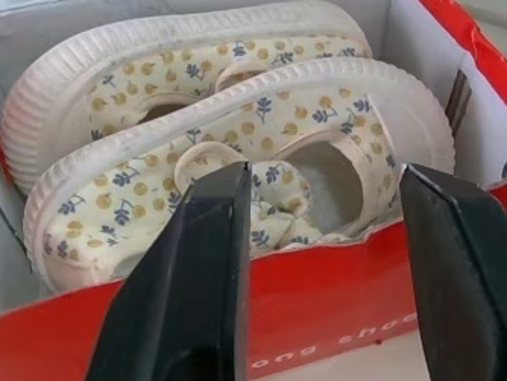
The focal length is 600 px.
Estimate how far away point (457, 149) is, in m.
0.241
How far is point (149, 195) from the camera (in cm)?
18.5
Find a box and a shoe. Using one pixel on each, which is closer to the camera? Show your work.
Box: pixel (17, 342), depth: about 14.0 cm
Shoe: pixel (108, 78), depth: about 21.3 cm
Depths: 14.0 < 21.3
Closer to the camera: box
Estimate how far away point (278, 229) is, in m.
0.190
